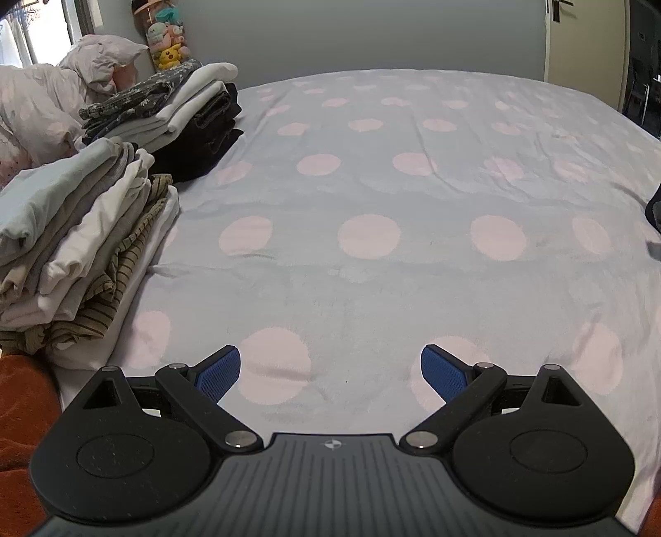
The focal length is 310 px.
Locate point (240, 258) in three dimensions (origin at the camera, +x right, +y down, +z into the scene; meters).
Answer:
(-0.103, -0.021, 0.337)

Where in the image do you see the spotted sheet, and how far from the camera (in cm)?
(372, 186), 39.6 cm

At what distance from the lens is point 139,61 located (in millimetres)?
1251

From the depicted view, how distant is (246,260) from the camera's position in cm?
33.3

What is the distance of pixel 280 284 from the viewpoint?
304 mm

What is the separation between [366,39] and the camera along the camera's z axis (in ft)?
4.50

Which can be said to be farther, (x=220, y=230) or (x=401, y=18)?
(x=401, y=18)

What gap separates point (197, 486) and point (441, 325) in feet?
0.78

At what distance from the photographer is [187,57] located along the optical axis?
55.87 inches

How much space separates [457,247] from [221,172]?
40.0 cm

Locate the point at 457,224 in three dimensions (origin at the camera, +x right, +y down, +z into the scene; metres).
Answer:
(0.145, -0.061, 0.328)

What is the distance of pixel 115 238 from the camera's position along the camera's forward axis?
0.937 ft

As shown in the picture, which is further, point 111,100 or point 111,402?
point 111,100

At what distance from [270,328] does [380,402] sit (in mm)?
118

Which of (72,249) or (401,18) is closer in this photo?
(72,249)

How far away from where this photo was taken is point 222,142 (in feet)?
1.70

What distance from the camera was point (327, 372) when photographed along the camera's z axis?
0.770 feet

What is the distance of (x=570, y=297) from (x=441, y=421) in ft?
0.90
